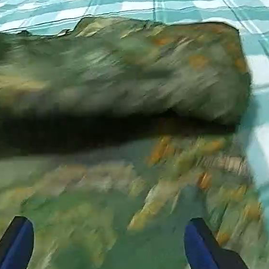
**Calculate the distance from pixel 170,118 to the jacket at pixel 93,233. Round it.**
14cm

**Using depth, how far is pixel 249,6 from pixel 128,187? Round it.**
58cm

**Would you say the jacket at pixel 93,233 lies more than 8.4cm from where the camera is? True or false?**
true

